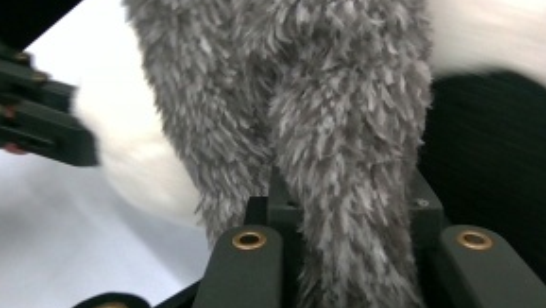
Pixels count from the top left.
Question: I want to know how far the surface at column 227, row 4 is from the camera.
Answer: 9.0 cm from the camera.

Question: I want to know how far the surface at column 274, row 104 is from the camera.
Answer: 8.7 cm from the camera.

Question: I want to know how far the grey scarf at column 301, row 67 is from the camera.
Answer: 8.3 cm from the camera.

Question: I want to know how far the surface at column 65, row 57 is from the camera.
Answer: 41.4 cm from the camera.

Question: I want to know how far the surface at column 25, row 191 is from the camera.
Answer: 34.3 cm from the camera.

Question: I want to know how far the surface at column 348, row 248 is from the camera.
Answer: 7.3 cm from the camera.

